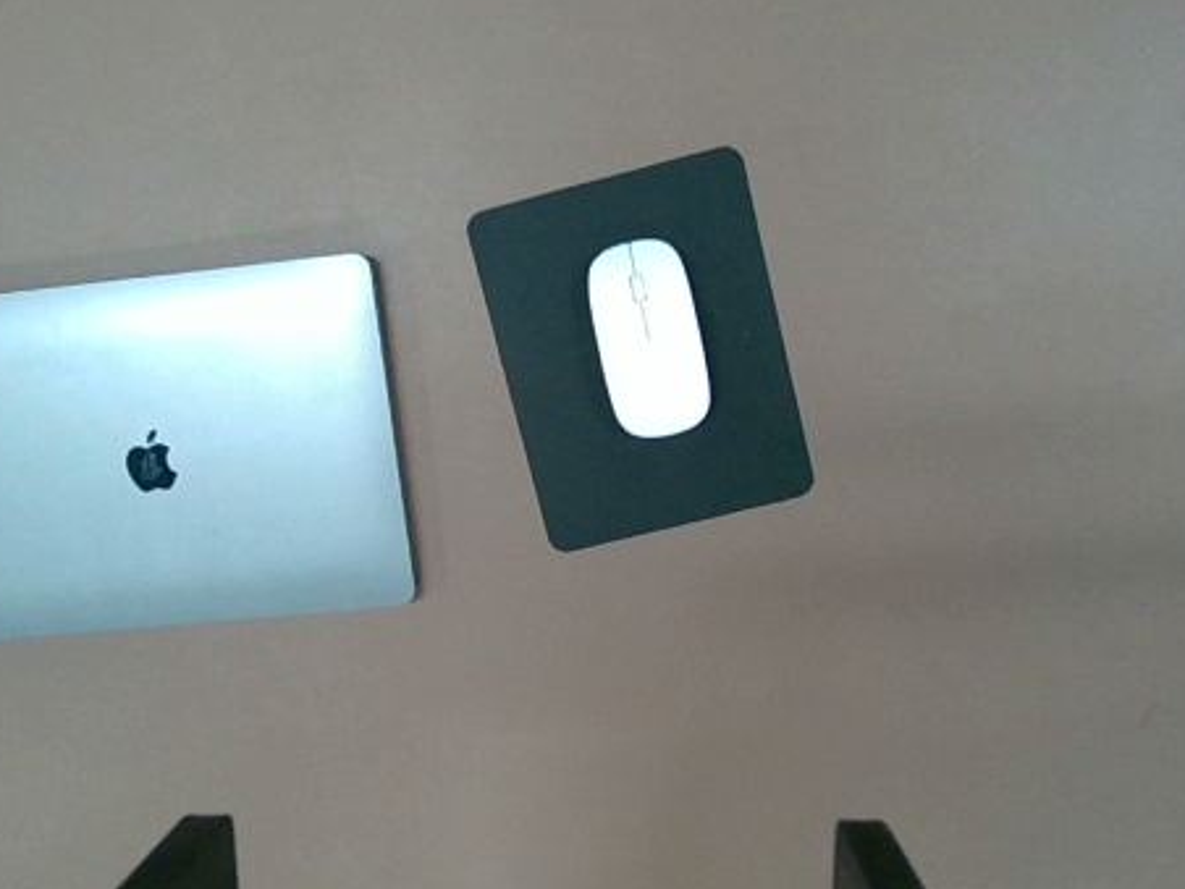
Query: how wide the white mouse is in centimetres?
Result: Width-wise, the white mouse comes in at 6 centimeters.
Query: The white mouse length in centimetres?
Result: The longest visible dimension of the white mouse is 11 centimeters.
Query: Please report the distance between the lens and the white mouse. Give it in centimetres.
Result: The range from the camera to the white mouse is 57 centimeters.
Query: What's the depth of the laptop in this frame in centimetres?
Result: The range from the camera to the laptop is 61 centimeters.
